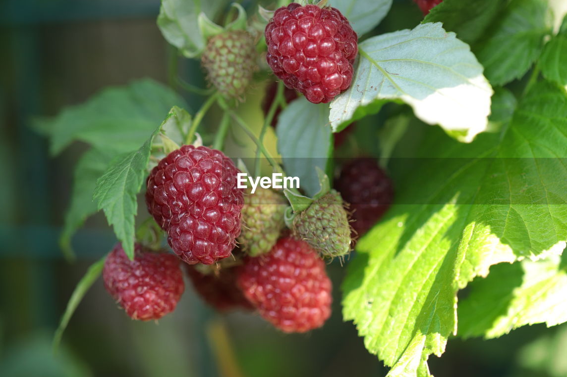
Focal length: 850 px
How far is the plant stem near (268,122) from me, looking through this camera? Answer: around 0.185 meters
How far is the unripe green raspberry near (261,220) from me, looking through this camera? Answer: around 0.173 meters
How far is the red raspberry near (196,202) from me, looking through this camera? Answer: around 0.161 meters
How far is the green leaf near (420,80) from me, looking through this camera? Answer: around 0.151 meters
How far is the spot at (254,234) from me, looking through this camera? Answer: around 0.173 meters
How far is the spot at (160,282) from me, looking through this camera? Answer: around 0.178 meters
